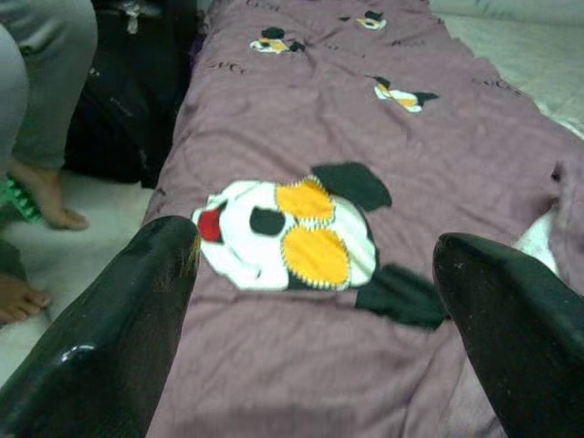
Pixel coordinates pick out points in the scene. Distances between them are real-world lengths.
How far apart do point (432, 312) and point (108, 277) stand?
11.76 inches

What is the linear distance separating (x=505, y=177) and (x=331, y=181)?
245mm

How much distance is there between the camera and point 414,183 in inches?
18.40

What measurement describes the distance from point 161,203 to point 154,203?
24 millimetres

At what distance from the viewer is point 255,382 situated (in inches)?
9.49

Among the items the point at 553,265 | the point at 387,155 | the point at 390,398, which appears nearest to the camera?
the point at 390,398

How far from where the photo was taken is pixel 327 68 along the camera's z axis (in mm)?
733

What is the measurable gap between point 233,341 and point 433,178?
338mm

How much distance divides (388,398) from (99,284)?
215 mm

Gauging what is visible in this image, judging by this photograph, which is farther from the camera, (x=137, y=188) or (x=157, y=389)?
(x=137, y=188)

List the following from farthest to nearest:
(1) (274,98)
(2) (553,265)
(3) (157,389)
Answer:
(1) (274,98)
(2) (553,265)
(3) (157,389)

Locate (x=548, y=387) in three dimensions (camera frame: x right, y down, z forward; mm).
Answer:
(41, 27, 60)

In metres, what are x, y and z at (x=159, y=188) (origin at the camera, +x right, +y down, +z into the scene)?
(-0.171, -0.038, 0.472)

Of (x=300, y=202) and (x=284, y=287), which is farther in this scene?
(x=300, y=202)

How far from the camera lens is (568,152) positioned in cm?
55.5

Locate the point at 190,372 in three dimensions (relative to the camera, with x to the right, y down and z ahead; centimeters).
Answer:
(-7.0, 10.5, 25.2)

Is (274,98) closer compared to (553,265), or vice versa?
(553,265)

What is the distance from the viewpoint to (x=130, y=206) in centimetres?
100.4

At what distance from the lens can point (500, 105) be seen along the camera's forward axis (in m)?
0.68

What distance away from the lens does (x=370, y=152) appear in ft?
1.68

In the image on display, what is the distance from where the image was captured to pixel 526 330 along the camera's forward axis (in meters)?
0.07

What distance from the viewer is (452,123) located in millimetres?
606

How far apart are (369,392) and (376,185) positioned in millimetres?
273
